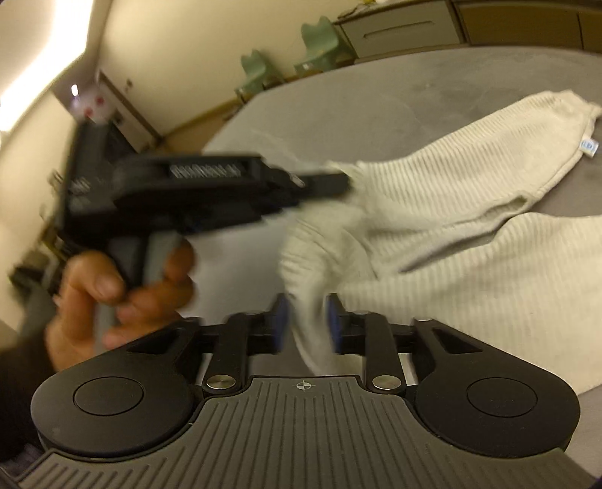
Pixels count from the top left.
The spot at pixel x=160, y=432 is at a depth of 4.1 cm.
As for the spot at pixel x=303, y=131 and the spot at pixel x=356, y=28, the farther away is the spot at pixel x=356, y=28.
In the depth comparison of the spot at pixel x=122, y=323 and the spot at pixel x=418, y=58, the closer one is the spot at pixel x=122, y=323.
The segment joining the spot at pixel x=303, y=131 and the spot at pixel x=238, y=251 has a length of 20.4 cm.
